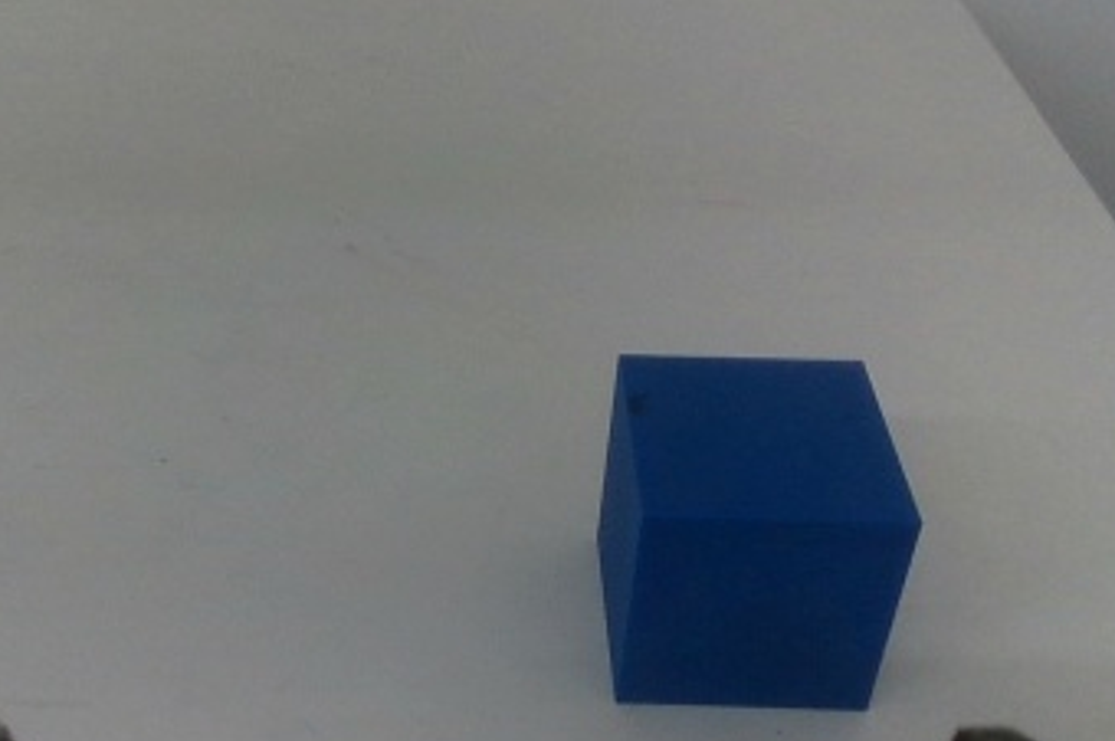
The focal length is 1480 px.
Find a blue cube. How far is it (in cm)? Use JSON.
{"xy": [749, 526], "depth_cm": 27.2}
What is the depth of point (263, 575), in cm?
33.3
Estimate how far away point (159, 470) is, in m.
0.360
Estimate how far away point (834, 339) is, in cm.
41.1
